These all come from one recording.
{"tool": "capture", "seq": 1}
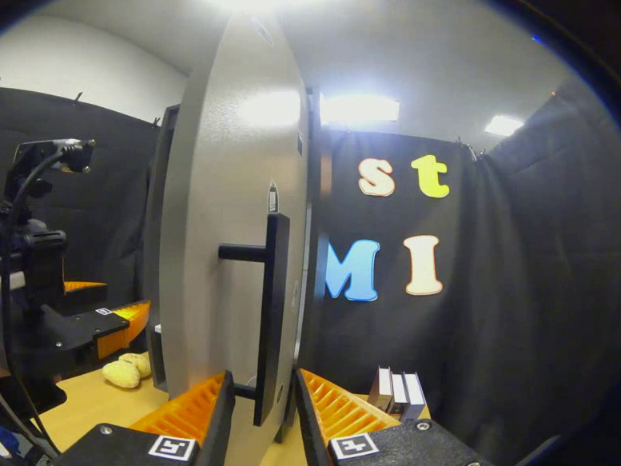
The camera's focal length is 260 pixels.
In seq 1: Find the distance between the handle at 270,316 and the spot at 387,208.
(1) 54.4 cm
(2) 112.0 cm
(2) 112.0 cm
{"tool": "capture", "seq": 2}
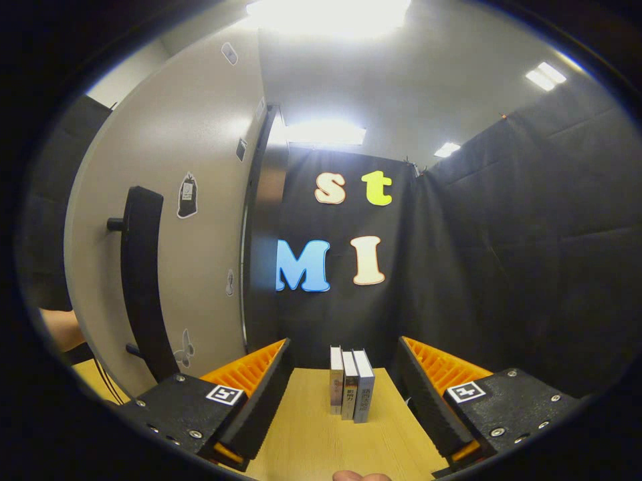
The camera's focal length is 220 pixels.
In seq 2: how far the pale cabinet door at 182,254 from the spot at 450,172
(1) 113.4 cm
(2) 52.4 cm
(1) 113.4 cm
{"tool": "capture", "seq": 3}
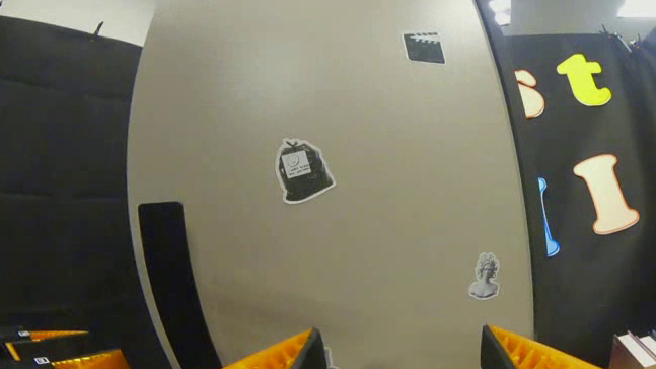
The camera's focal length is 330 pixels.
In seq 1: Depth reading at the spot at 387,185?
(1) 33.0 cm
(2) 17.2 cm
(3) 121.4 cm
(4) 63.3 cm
(3) 121.4 cm
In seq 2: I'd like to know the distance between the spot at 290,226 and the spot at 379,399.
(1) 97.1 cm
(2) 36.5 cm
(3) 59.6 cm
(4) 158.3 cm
(1) 97.1 cm
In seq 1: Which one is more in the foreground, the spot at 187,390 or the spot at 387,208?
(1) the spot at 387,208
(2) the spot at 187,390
(2) the spot at 187,390
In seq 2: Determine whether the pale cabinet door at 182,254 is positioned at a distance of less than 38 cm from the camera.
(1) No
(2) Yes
(2) Yes
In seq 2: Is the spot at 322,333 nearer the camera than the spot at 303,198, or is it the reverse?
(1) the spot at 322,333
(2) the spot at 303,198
(1) the spot at 322,333
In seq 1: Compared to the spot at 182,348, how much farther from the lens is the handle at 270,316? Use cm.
2.7 cm
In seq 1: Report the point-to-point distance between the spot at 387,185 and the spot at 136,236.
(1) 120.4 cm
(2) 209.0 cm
(1) 120.4 cm
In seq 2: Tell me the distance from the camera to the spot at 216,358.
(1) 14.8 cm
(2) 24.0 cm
(2) 24.0 cm
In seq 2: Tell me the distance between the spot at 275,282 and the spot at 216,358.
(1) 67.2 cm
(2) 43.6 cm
(2) 43.6 cm
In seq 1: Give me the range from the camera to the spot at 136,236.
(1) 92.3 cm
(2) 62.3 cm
(1) 92.3 cm
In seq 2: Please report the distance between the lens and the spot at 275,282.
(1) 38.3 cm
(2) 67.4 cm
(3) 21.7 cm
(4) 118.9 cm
(2) 67.4 cm
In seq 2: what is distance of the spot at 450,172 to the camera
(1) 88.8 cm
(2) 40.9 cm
(1) 88.8 cm
